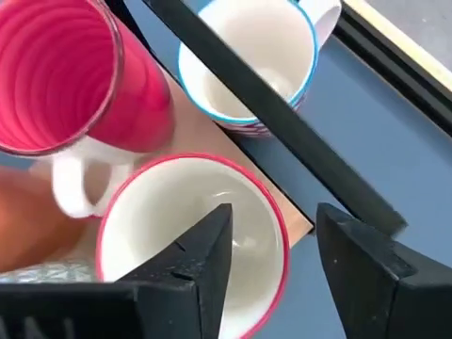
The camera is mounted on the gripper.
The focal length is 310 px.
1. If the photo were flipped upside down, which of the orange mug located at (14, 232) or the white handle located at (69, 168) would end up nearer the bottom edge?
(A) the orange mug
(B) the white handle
B
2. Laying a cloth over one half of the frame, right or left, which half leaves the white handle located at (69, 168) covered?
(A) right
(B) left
B
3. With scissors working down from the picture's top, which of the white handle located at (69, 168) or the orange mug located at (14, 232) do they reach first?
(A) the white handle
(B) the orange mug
A
